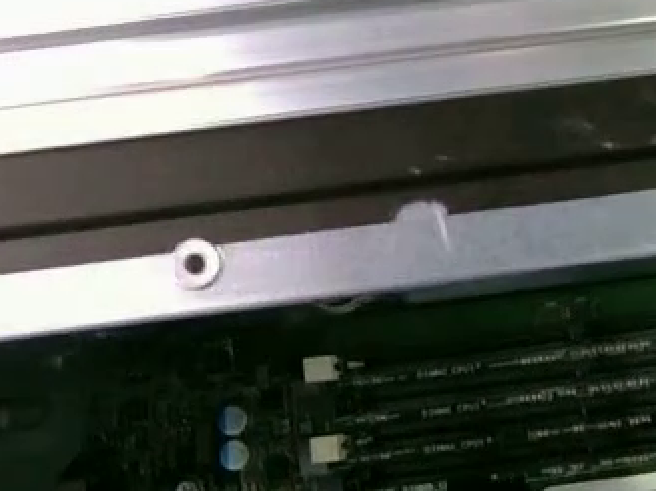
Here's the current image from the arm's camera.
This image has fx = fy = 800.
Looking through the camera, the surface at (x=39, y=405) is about 16.6 cm away.
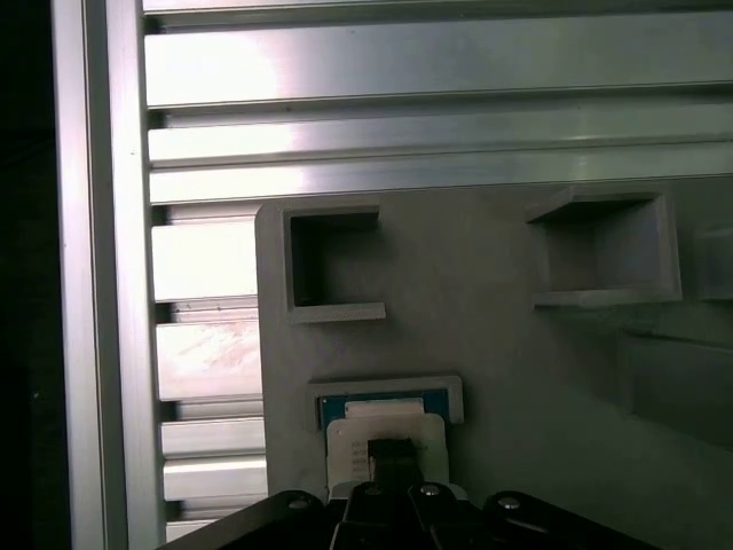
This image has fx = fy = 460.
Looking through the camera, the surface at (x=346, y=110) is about 18.9 cm away.
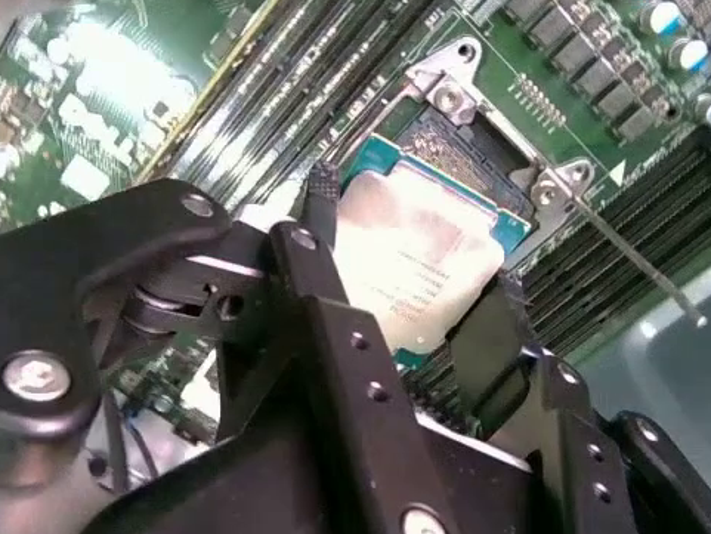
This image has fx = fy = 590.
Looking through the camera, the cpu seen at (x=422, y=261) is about 14.4 cm away.
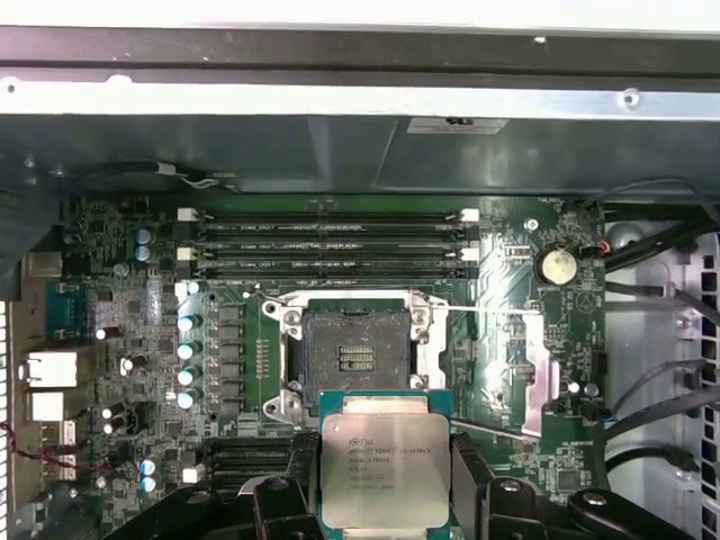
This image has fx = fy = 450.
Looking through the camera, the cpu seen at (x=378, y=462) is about 14.7 cm away.
